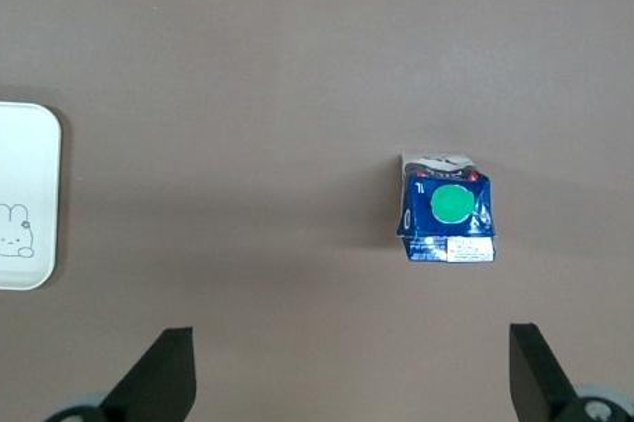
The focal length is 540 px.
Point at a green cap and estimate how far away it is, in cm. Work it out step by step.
Location: (453, 203)
Edges: (431, 204), (474, 204)
Apparent size = 474 - 431 = 43 px
Physical size ≈ 3.5 cm
Depth = focal length · physical size / apparent size = 540 · 3.5 / 43 = 44.0 cm
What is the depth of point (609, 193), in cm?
64.8
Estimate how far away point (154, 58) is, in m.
0.631
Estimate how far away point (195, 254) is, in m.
0.639
